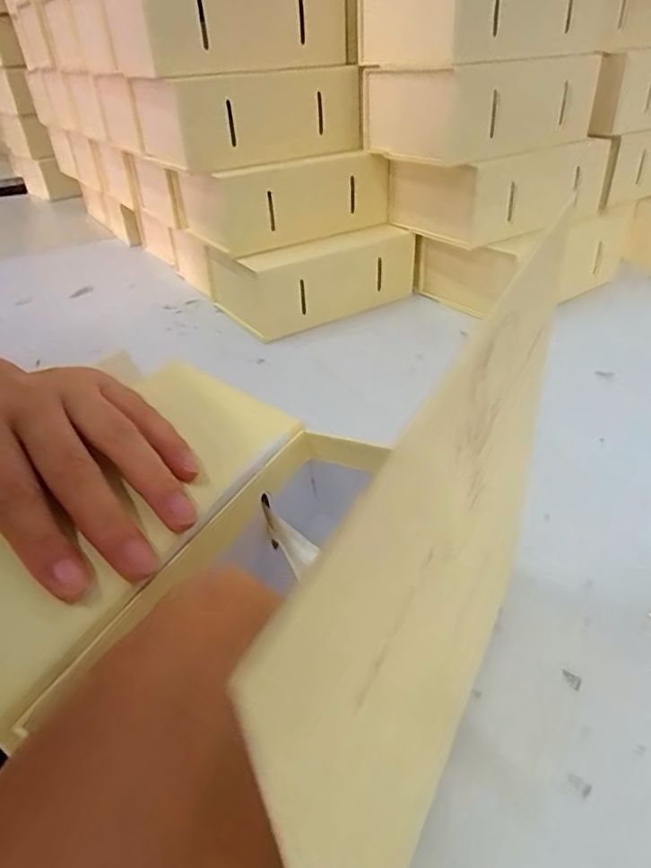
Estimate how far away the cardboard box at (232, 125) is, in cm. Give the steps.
Edges: (140, 129), (360, 116)
True span ≈ 18.3 cm
Span in the image = √((360 − 140)² + (129 − 116)²) = 220 px
Focal length ≈ 550 px
Depth = focal length × true span / span in the image = 550 × 18.3 / 220 = 45.8 cm
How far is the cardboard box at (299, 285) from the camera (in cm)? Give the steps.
Edges: (210, 295), (414, 269)
True span ≈ 18.7 cm
Span in the image = √((414 − 210)² + (295 − 269)²) = 206 px
Depth = focal length × true span / span in the image = 550 × 18.7 / 206 = 49.9 cm
